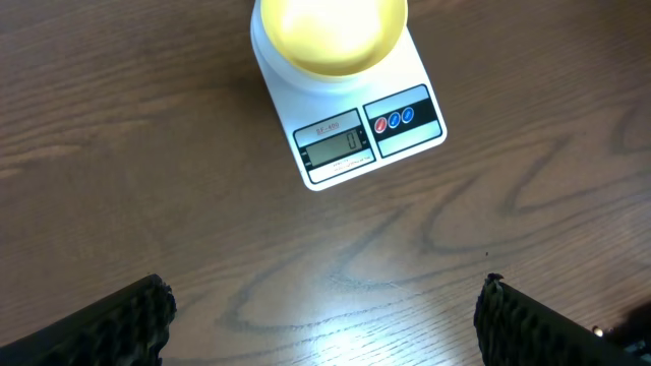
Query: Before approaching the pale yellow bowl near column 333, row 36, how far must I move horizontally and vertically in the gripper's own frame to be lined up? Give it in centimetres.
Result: 0.5 centimetres to the right / 6.0 centimetres up
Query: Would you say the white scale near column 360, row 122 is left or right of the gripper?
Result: Right
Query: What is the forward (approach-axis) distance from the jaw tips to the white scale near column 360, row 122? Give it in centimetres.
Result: 24.5 centimetres
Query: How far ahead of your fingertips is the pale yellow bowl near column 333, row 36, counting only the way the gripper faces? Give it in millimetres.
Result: 263 millimetres
